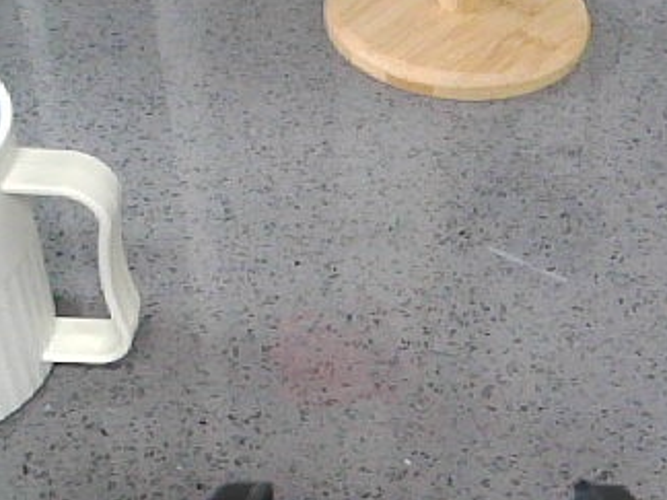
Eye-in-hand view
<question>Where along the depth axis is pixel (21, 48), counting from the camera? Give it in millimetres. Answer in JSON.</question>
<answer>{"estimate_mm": 477}</answer>
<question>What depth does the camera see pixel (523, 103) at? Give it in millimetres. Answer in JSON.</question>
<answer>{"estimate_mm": 457}</answer>
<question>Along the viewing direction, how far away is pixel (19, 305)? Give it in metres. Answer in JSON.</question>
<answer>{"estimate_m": 0.312}</answer>
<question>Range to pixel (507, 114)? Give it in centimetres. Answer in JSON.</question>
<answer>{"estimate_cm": 45.2}</answer>
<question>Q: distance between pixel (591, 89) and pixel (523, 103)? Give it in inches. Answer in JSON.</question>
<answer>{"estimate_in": 1.4}</answer>
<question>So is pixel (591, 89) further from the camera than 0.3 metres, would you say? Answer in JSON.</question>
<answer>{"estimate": true}</answer>
